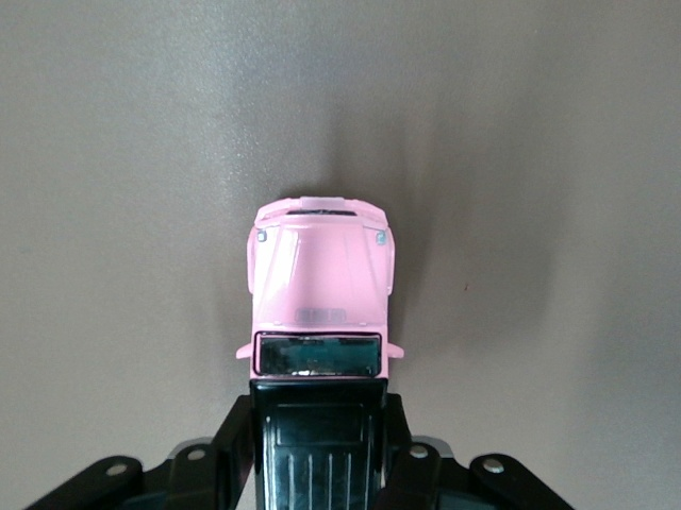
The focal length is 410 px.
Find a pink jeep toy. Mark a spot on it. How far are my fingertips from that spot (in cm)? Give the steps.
Where the fingertips would meet: at (317, 415), depth ≈ 16.4 cm
Pink jeep toy: at (320, 252), depth ≈ 13.1 cm
Ahead = object depth - fingertip depth = 13.1 - 16.4 = -3.3 cm
Right of the fingertips ≈ 0.3 cm
Down from the fingertips ≈ -6.5 cm
Straight-line distance = sqrt(ahead^2 + right^2 + down^2) = sqrt((-3.3)^2 + 0.3^2 + (-6.5)^2) = 7.3 cm
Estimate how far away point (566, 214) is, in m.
0.170
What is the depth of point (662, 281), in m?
0.180
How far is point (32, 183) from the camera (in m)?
0.158
